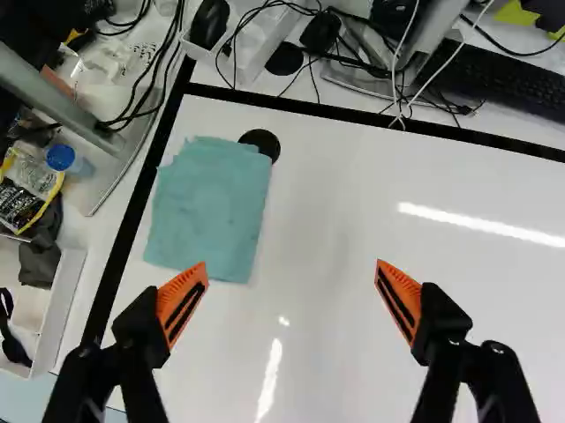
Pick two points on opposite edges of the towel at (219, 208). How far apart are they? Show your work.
Real size ≈ 20.5 cm
Edges: (153, 196), (262, 217)
Size in pixels = sqrt((262 - 153)^2 + (217 - 196)^2) = 111 px
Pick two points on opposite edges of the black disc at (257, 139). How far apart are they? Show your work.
Real size ≈ 8.0 cm
Edges: (246, 132), (279, 153)
Size in pixels = sqrt((279 - 246)^2 + (153 - 132)^2) = 39 px
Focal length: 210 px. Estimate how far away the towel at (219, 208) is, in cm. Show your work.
Distance from the camera = focal length * real size / size in pixels = 210 * 20.5 / 111 = 38.8 cm
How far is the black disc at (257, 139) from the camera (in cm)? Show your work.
Distance from the camera = focal length * real size / size in pixels = 210 * 8.0 / 39 = 43.1 cm
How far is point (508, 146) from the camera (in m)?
0.414
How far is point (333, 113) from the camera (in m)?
0.433
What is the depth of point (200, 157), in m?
0.397
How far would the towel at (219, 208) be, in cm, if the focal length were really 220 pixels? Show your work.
Distance from the camera = focal length * real size / size in pixels = 220 * 20.5 / 111 = 40.6 cm
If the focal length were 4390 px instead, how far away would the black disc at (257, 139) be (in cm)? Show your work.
Distance from the camera = focal length * real size / size in pixels = 4390 * 8.0 / 39 = 900.5 cm
